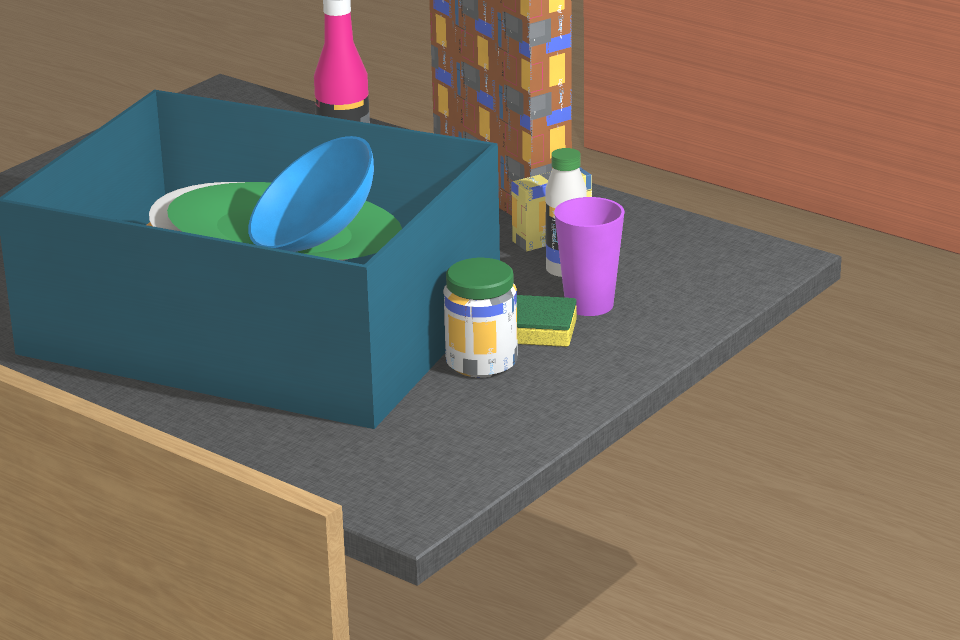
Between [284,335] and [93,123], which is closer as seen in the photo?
[284,335]

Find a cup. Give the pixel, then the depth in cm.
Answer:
[589,251], 240.6 cm

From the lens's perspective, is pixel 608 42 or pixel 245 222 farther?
pixel 608 42

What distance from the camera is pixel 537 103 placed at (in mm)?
2570

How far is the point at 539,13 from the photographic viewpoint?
252.5 centimetres

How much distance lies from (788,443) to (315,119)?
1367 mm

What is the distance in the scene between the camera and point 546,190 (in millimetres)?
2499

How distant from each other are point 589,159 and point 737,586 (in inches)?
57.23

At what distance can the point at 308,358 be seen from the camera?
7.386 ft

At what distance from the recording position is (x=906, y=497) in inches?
137.47

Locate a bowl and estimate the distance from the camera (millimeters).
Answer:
(314,196), 2381 millimeters

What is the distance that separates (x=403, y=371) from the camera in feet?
7.535

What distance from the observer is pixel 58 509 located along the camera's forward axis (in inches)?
84.69

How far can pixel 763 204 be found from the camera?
172.64 inches

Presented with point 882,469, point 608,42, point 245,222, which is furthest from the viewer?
point 608,42

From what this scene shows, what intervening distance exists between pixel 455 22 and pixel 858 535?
113.8 cm

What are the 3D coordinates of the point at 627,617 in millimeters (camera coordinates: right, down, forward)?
(199, 402, 3240)

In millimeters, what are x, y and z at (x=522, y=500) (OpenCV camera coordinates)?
(39, 164, 2174)

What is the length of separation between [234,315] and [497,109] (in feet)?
1.619
